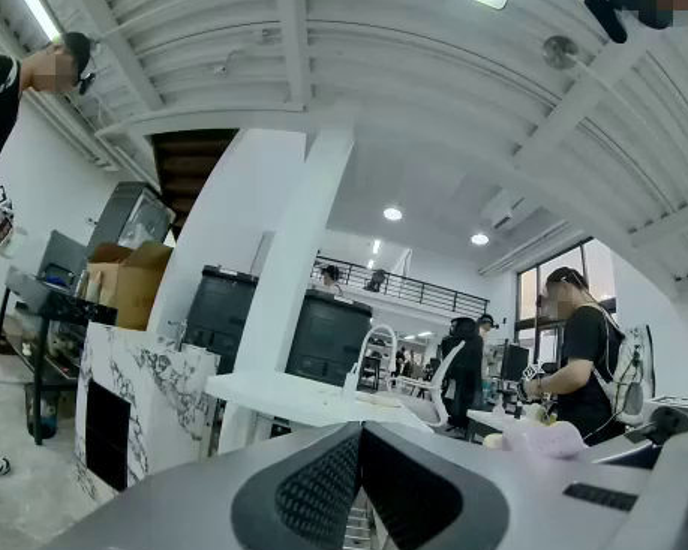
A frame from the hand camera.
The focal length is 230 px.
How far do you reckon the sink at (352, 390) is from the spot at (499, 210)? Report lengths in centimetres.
approx. 646.1 cm
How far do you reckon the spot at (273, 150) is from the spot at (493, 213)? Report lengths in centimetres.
approx. 575.2 cm
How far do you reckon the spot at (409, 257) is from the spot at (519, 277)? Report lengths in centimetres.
approx. 406.0 cm
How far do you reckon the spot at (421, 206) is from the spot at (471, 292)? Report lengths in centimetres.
approx. 331.9 cm
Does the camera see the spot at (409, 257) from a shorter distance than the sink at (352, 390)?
no
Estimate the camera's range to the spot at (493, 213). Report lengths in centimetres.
approx. 548.7 cm
